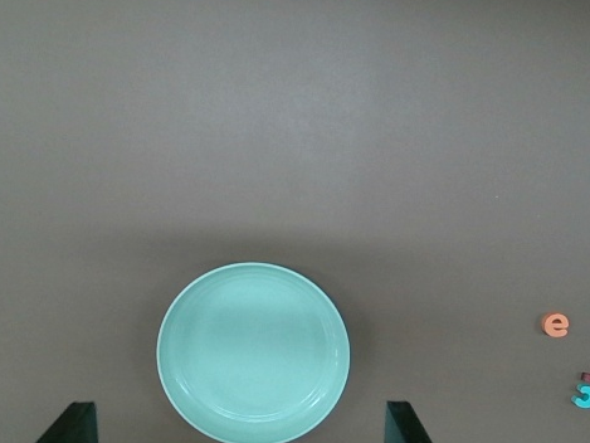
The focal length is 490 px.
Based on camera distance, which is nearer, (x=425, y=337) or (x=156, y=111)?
(x=156, y=111)

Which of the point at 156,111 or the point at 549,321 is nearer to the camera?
the point at 156,111

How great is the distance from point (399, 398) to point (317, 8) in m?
0.415

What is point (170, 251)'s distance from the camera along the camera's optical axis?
50.6 cm

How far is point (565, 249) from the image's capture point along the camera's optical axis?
20.36 inches

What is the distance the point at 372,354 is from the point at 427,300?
0.081 meters

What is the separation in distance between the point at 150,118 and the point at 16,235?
18.9cm

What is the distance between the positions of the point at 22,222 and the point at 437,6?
47.7 centimetres

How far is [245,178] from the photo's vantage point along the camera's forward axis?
0.500m

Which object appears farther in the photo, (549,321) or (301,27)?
(549,321)

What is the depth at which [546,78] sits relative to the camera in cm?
49.8

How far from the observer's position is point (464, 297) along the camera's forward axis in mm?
520

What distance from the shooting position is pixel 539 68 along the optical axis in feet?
1.628

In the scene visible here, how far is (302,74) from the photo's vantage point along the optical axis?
49.0cm

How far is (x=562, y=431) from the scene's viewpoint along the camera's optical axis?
0.539 metres

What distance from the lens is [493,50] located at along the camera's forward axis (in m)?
0.493

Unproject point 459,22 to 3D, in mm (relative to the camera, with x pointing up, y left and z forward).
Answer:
(197, -162, 489)

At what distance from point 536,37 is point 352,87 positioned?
0.188m

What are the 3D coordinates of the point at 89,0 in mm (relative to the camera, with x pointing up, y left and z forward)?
(220, 204, 476)

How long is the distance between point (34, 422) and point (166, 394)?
15.3cm

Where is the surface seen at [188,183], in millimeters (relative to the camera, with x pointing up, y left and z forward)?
(39, 111, 499)
